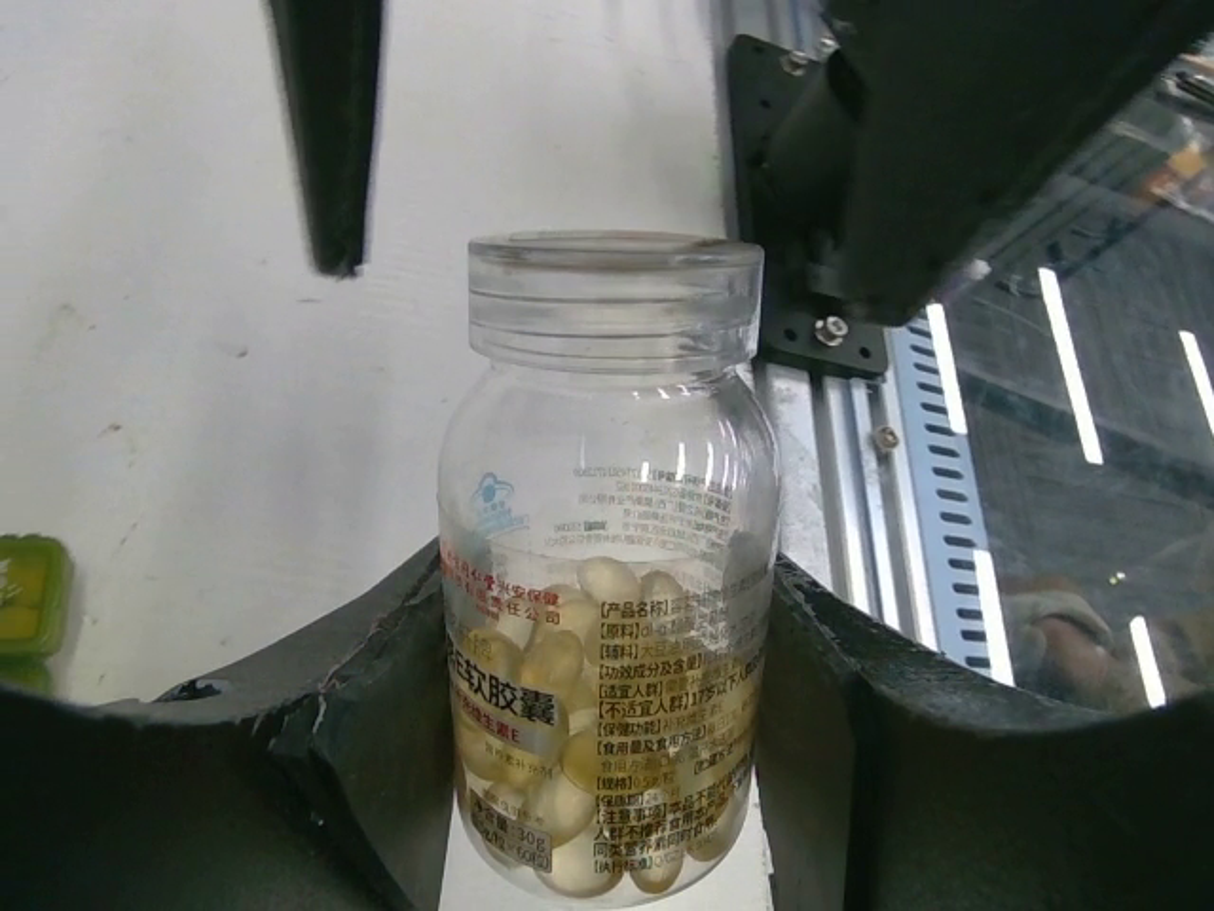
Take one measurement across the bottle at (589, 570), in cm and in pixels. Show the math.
Actual span ≈ 4.5 cm
Endpoints: (444, 570), (771, 570)
Span in the image = 771 - 444 = 327 px
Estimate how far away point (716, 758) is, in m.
0.104
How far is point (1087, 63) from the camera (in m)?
0.080
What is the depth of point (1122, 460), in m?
0.394
